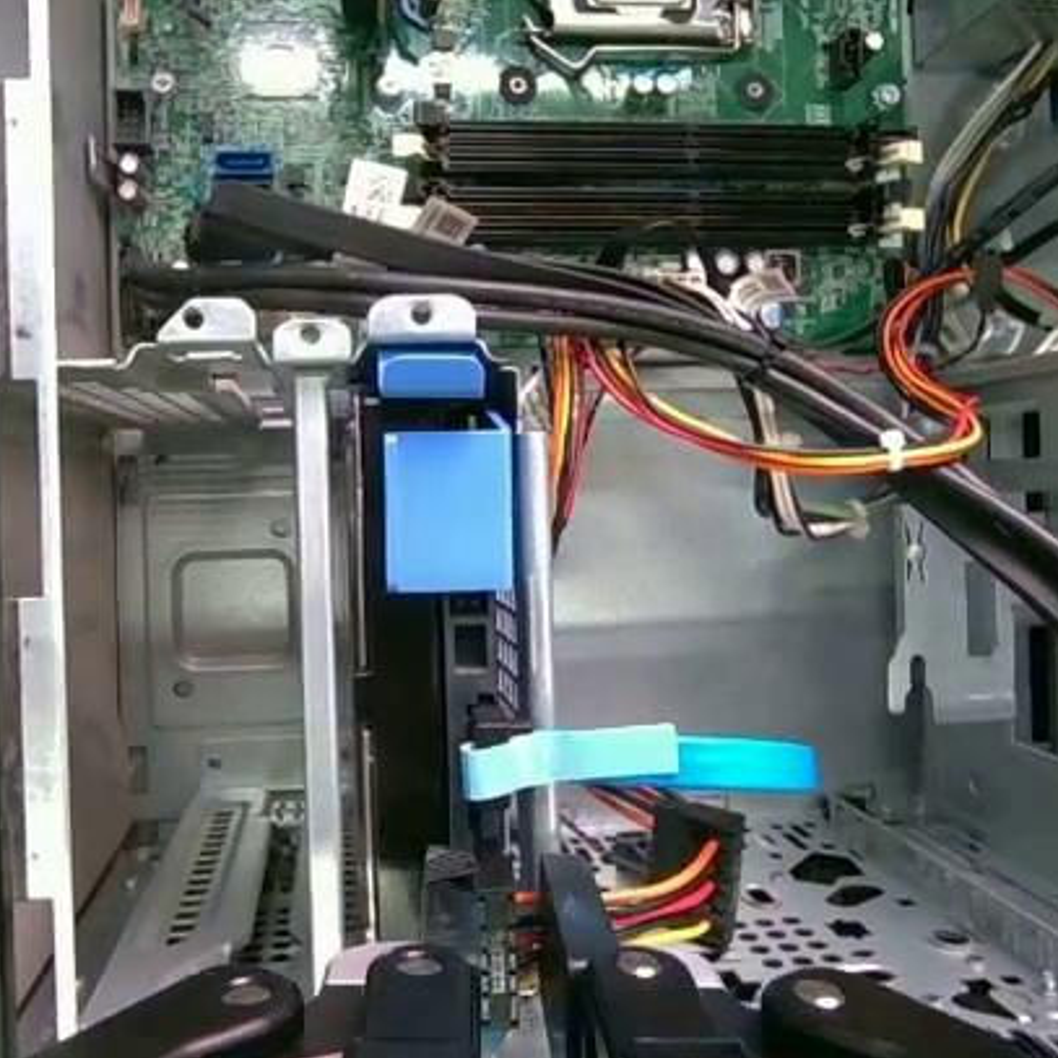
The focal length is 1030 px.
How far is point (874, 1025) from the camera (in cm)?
9.7
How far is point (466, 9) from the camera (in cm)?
31.4
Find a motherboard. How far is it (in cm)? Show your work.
Location: (638, 48)
Edge pixels: (113, 96), (900, 96)
Size in pixels = 900 - 113 = 787 px
True size ≈ 24.5 cm
Depth = focal length * true size / size in pixels = 1030 * 24.5 / 787 = 32.1 cm
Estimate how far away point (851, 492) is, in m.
0.324
